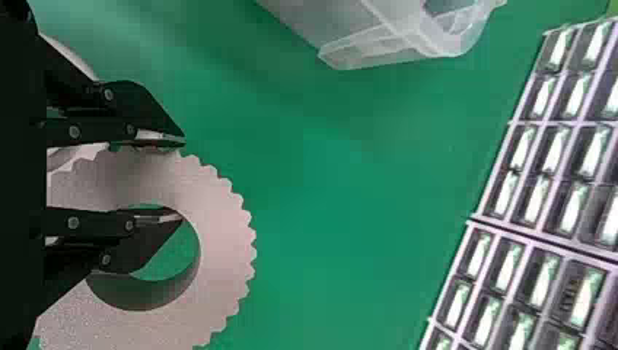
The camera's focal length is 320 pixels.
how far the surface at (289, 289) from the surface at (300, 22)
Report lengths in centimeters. Around 26.8 cm, point to point.
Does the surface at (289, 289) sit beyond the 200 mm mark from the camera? yes
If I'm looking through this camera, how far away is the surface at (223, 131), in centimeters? It's 28.4 cm away.
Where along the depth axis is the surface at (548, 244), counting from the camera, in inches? 15.3 in, roughly.
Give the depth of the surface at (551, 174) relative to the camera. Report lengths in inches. Somewhere near 16.5 in.
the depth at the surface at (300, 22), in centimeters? About 27.7 cm from the camera.
